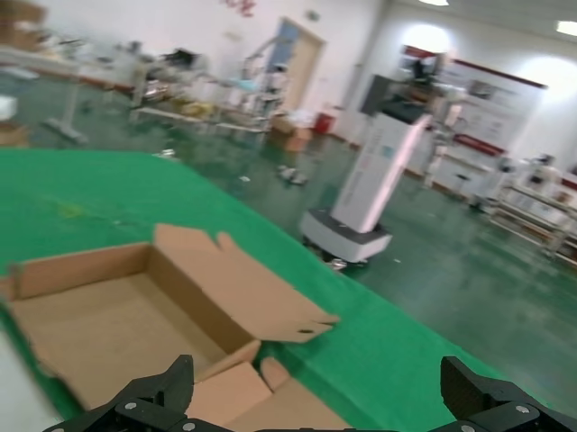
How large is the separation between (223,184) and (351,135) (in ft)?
13.160

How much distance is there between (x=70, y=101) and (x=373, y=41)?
5045 millimetres

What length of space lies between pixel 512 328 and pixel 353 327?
108.47 inches

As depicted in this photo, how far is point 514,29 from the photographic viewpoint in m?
5.277

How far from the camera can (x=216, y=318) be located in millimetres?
484

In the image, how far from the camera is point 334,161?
19.033 feet

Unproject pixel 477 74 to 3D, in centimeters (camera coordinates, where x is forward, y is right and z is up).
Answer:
(556.2, 297.2, 229.2)

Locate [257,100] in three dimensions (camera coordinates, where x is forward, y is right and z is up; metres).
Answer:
(5.561, -0.521, 1.858)

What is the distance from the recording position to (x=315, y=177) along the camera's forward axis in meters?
4.626

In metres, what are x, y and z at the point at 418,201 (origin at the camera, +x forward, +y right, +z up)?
(5.427, 1.973, 0.260)

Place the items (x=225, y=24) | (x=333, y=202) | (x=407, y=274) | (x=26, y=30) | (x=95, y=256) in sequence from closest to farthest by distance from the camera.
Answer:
1. (x=95, y=256)
2. (x=26, y=30)
3. (x=407, y=274)
4. (x=333, y=202)
5. (x=225, y=24)

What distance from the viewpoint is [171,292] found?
0.530 m

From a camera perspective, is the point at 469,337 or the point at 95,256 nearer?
the point at 95,256

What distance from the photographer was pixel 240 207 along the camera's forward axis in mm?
933

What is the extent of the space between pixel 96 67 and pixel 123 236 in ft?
8.871

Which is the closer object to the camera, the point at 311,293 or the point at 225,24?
the point at 311,293

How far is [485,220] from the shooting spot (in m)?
5.751

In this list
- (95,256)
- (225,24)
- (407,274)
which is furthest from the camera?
(225,24)

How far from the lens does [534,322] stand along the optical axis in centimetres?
297.5

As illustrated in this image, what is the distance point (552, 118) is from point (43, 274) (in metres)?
6.573

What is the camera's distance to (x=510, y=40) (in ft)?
17.485

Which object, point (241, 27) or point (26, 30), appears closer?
point (26, 30)

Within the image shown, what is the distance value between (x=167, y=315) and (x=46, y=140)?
295.0 cm
